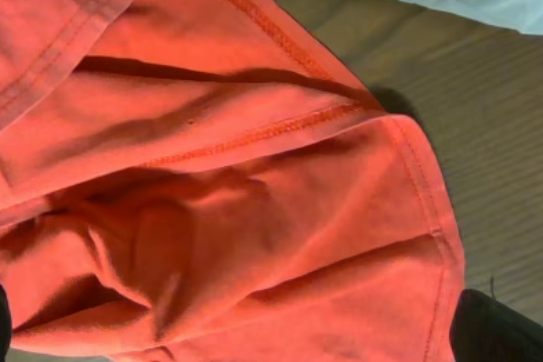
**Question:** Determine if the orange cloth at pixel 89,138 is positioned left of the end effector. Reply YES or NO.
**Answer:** YES

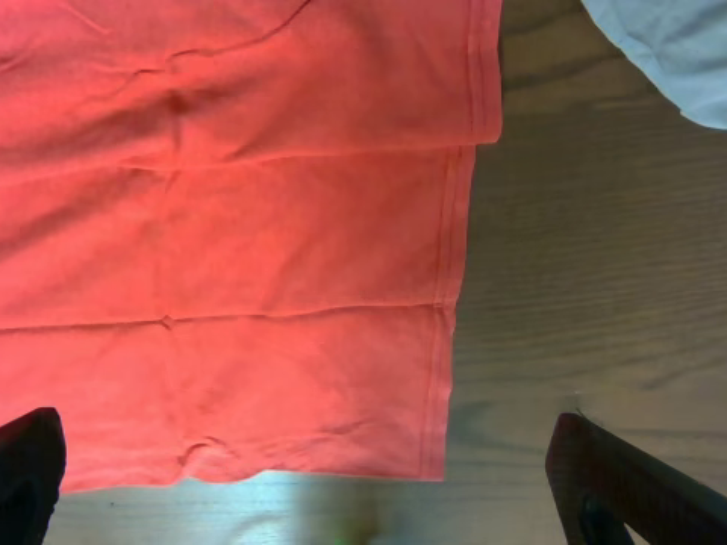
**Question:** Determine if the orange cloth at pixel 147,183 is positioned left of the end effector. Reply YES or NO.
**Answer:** YES

